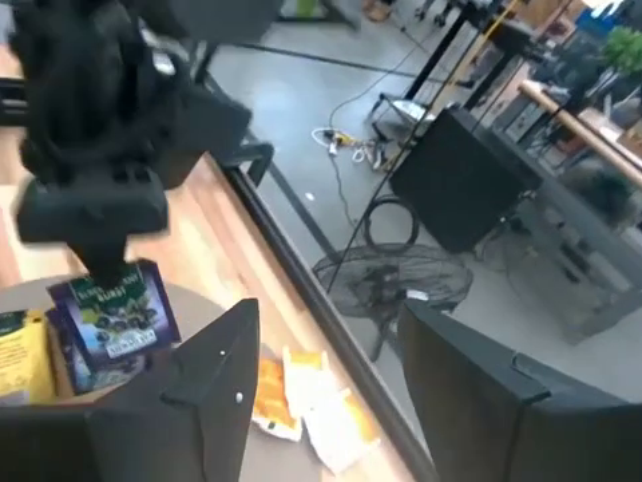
- nearest to cam (the spot at (392, 58)|the spot at (567, 280)): the spot at (567, 280)
- distance camera to the spot at (483, 315): 2.24 meters
- the spot at (203, 279) camera range: 0.50 meters
